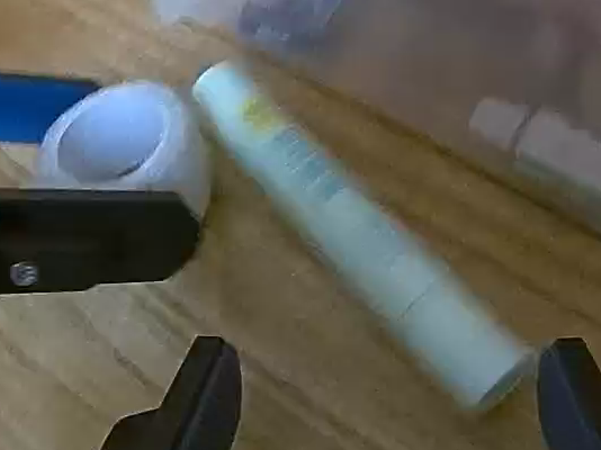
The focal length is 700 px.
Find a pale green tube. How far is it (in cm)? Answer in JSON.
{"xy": [400, 279], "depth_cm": 13.2}
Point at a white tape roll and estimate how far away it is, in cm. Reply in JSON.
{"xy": [131, 136], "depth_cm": 15.3}
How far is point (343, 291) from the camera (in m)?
0.15
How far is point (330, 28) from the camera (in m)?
0.16
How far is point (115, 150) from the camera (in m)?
0.15
